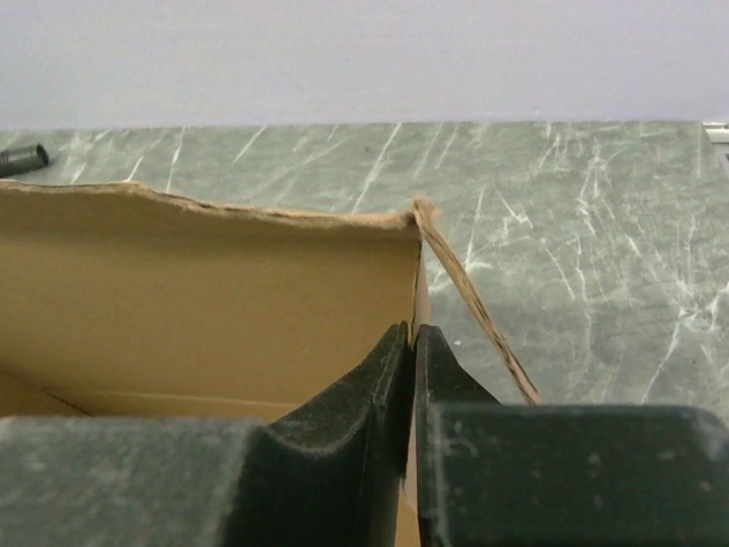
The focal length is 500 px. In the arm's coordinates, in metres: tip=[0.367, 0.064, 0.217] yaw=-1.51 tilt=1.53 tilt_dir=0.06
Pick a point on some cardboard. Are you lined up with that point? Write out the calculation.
Cardboard: at (142, 302)
Going straight down, the gripper lands at: (441, 505)
Offset right in the picture ≈ -0.100 m
Offset up in the picture ≈ 0.024 m
Picture right, in the arm's axes = (cos(yaw), sin(yaw)) = (cos(-1.51), sin(-1.51)) = (0.061, -0.998)
Picture up, in the arm's axes = (-sin(yaw), cos(yaw)) = (0.998, 0.061)
Move = offset right × picture right + offset up × picture up = -0.100 × (0.061, -0.998) + 0.024 × (0.998, 0.061) = (0.018, 0.101) m
Goal = tip + move = (0.367, 0.064) + (0.018, 0.101) = (0.385, 0.165) m
Distance to move = √(0.018² + 0.101²) = 0.103 m
Lined up (within 0.02 m)? 0.103 ≥ 0.02, so no
